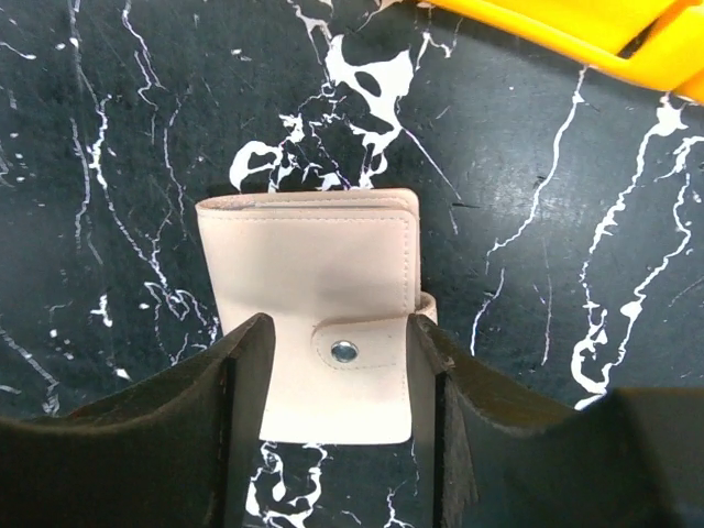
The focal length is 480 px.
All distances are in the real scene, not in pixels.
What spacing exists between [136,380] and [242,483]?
0.460ft

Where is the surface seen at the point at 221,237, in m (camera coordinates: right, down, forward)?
(-0.045, -0.009, 0.167)

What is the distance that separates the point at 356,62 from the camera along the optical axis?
149 mm

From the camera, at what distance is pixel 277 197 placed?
0.545 feet

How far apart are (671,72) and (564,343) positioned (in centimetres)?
11.0

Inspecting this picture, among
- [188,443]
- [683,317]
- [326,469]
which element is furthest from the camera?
[326,469]

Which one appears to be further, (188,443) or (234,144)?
(234,144)

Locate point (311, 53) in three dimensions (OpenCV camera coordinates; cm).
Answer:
(-1.2, -6.6, 14.9)

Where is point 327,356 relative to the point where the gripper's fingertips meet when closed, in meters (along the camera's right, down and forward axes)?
(-0.004, 0.016, 0.030)

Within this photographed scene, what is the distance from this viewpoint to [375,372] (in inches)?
7.13

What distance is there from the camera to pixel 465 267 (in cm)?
17.6

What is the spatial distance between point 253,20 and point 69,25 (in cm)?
6.1

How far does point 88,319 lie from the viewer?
0.210 m

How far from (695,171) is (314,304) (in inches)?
5.28

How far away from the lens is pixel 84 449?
46mm

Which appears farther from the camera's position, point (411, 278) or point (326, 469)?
point (326, 469)

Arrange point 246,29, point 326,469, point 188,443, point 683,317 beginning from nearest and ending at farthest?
point 188,443 → point 246,29 → point 683,317 → point 326,469

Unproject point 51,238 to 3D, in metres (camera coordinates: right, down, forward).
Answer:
(-0.121, -0.010, 0.193)

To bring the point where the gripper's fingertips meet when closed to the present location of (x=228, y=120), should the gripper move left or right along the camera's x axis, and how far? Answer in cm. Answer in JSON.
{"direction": "left", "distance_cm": 3.7}

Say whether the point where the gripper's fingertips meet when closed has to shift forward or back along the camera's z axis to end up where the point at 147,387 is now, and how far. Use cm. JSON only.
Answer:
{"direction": "back", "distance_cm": 6.1}

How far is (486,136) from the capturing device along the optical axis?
6.07 inches

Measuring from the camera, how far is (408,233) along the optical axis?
0.157 meters

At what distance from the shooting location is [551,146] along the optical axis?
153mm

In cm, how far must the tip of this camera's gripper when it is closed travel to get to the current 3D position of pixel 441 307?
5.4

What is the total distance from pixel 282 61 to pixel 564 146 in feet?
0.310
